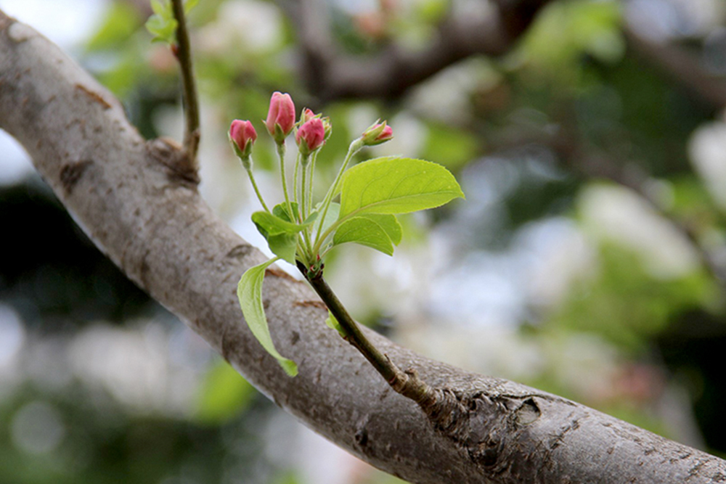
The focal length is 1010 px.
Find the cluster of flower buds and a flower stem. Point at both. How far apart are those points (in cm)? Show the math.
Cluster of flower buds: at (304, 133), depth ~ 28.0 cm
Flower stem: at (372, 352), depth ~ 26.2 cm
Gap across the image ~ 6.1 cm
Depth gap = 28.0 - 26.2 = 1.8 cm
Straight-line distance = sqrt(gap across the image**2 + depth gap**2) = sqrt(6.1**2 + 1.8**2) = 6.4 cm
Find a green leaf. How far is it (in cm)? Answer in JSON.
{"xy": [396, 186], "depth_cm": 27.4}
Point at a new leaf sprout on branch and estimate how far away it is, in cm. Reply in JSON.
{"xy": [333, 218], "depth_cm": 28.6}
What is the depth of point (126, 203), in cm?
34.3
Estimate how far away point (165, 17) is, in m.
0.38
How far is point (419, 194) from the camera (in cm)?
27.6
